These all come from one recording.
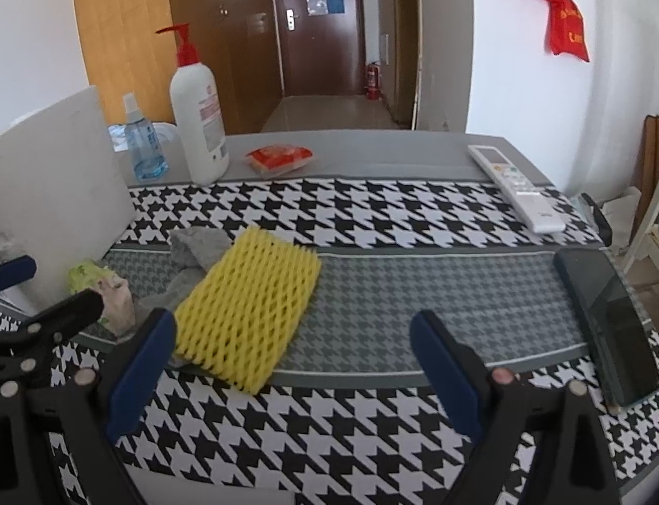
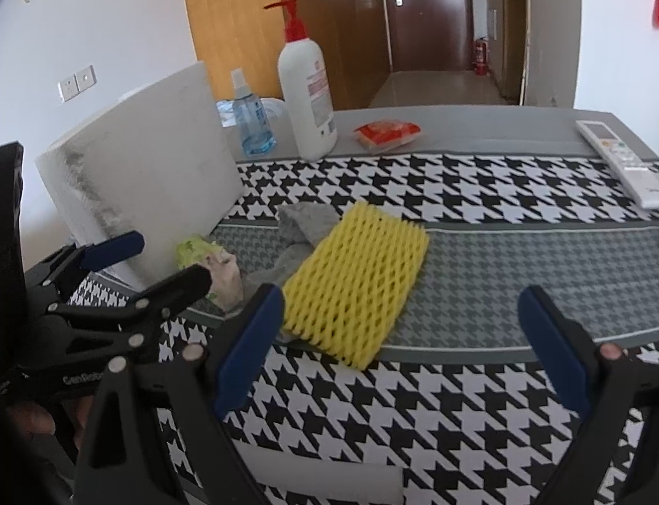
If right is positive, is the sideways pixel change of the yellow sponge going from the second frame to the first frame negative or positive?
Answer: negative
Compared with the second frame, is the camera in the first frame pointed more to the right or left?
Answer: right
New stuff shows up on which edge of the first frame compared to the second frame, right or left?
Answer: right
